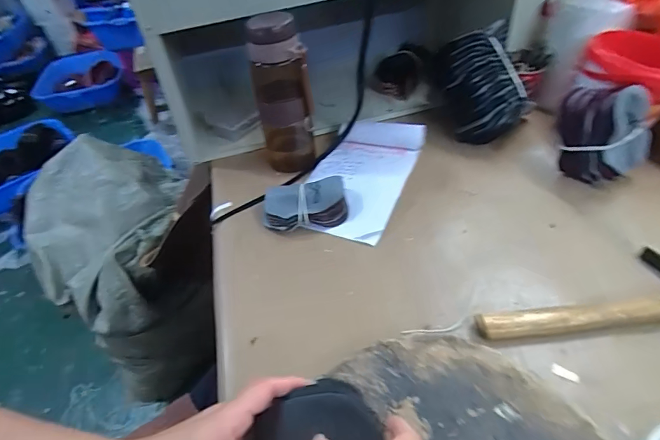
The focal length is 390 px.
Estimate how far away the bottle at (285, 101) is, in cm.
57.9
